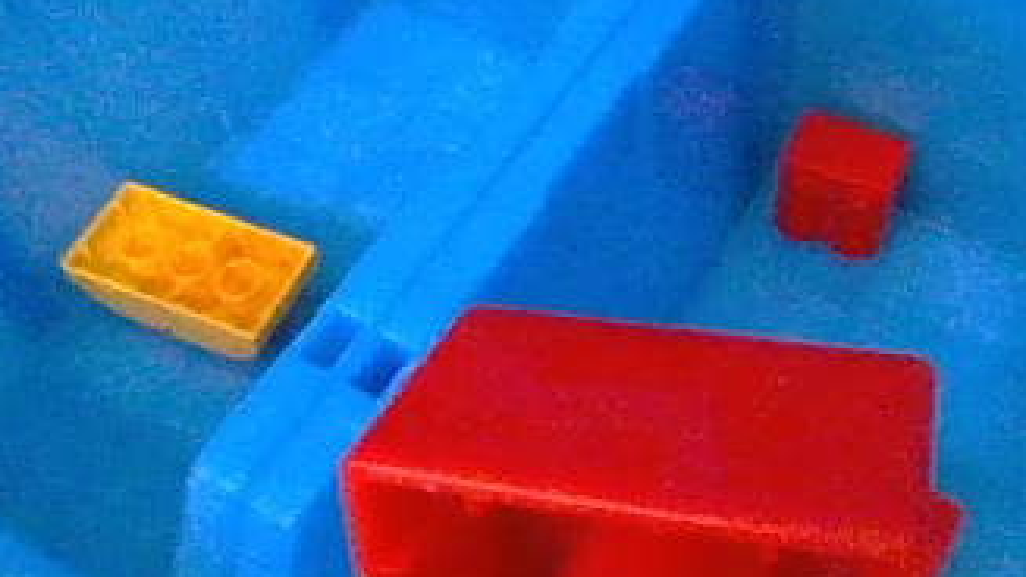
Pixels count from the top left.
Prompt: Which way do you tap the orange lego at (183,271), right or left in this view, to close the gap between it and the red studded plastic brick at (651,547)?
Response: right

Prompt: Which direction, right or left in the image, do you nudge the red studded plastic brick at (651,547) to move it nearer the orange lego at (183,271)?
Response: left

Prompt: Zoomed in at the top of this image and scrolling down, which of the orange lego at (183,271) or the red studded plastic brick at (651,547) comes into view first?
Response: the orange lego

